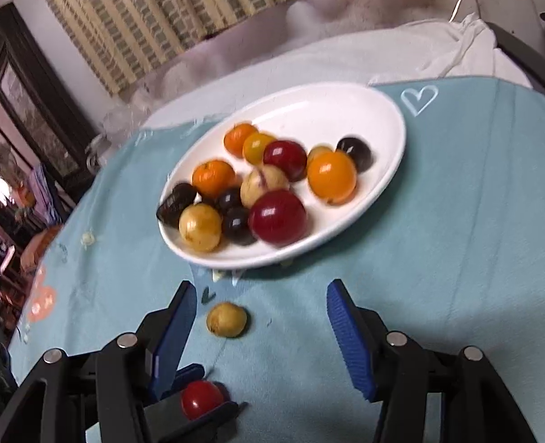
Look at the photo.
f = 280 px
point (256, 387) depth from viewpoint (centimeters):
15.3
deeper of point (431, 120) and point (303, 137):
point (303, 137)
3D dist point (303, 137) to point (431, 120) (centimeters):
14.2
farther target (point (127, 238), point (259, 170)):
point (127, 238)
